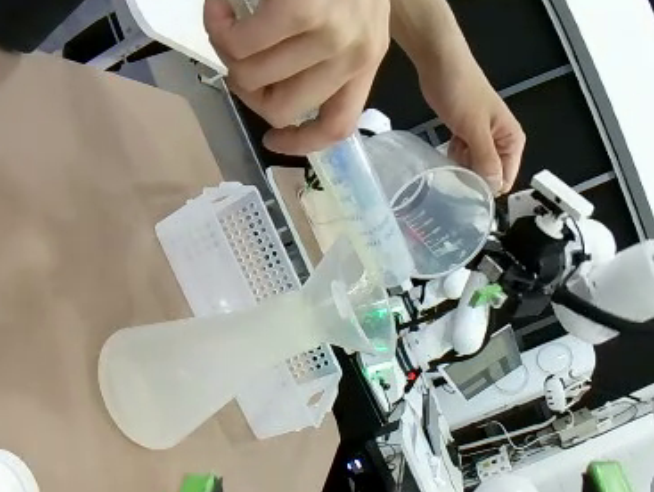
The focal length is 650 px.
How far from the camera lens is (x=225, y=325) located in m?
0.471

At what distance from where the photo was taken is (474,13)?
3.812m

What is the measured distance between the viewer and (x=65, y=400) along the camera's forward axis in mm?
420

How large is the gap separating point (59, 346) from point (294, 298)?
0.177 m

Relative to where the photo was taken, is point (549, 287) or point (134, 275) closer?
point (134, 275)

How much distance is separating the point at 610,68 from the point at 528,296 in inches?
132.06

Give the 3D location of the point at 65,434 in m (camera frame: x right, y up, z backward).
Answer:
(-0.181, -0.122, -0.401)

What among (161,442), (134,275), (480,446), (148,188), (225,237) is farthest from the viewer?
(480,446)

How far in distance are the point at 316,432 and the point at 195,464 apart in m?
0.374

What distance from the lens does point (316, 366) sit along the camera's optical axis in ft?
2.875

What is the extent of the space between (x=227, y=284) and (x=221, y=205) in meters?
0.091

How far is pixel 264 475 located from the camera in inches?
26.66

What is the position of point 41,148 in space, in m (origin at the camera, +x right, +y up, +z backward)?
(-0.250, 0.088, -0.526)

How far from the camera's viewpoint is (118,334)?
50.4 centimetres

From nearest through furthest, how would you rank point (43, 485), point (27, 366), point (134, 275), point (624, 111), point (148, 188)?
point (43, 485), point (27, 366), point (134, 275), point (148, 188), point (624, 111)

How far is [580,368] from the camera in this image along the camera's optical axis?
3.212m

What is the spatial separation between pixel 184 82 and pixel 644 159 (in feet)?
9.323

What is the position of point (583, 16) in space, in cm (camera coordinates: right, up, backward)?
(149.6, 141.1, -350.6)

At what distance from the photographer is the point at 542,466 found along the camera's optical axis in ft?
13.699

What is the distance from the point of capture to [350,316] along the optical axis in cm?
43.2

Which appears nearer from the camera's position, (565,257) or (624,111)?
(565,257)

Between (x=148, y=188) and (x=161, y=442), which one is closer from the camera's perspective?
(x=161, y=442)

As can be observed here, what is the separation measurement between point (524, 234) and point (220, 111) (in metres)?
3.781
